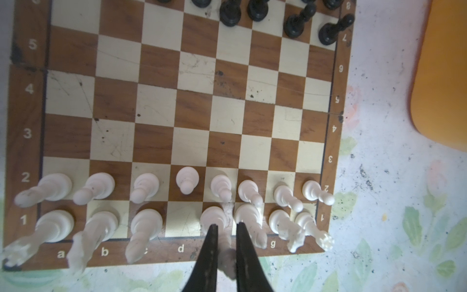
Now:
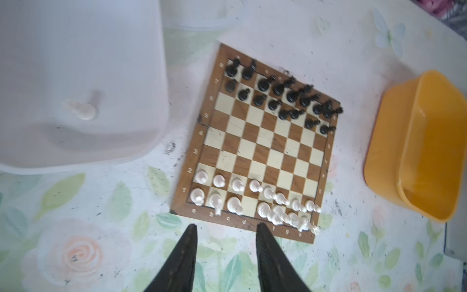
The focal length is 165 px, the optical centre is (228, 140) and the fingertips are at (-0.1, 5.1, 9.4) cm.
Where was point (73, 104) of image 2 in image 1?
out of view
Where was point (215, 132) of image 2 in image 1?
[68, 80]
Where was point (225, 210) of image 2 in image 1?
[134, 238]
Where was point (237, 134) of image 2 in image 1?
[125, 76]
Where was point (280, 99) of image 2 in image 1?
out of view
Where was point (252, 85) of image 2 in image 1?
out of view
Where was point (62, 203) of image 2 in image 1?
out of view
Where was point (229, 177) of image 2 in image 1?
[129, 172]
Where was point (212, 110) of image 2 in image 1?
[45, 28]
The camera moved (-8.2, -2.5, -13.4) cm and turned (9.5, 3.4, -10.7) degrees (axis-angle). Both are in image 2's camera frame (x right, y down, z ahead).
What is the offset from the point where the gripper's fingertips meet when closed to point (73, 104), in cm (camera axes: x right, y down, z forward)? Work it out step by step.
In image 1: out of view, so can't triangulate
Depth ≈ 20.2 cm
Right of the camera ≈ -19.0 cm
Down from the camera ≈ -4.2 cm
Offset = (right, down, depth) − fingertips = (-19.0, -4.2, 20.2) − (-0.1, 5.1, 9.4) = (-18.9, -9.3, 10.8) cm
Between the fingers? no
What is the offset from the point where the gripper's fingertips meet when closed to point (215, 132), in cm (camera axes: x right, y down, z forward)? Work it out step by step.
In image 1: (68, 80)
Lens distortion: small
Corrected for the turn = (68, 80) rotated by (-9.5, -3.4, 10.7) degrees = (70, 78)
Disparity in x = 70 − 215 = -145 px
Pixels from centre = 70 − 228 = -158 px
Depth = (focal length × move right − pixels from centre × move ahead) / disparity = (165 × (-8.2) − (-158) × (-13.4)) / (-145) = (-1353 − 2117.2) / (-145) = -3470.2 / (-145) = 23.9 cm
Right of the camera = (x − centre x) × depth / focal length = (215 − 228) × 23.9 / 165 = -1.9 cm
Down from the camera = (y − centre y) × depth / focal length = (132 − 140) × 23.9 / 165 = -1.2 cm
Offset = (right, down, depth) − fingertips = (-1.9, -1.2, 23.9) − (-0.1, 5.1, 9.4) = (-1.8, -6.3, 14.5) cm
Between the fingers? no
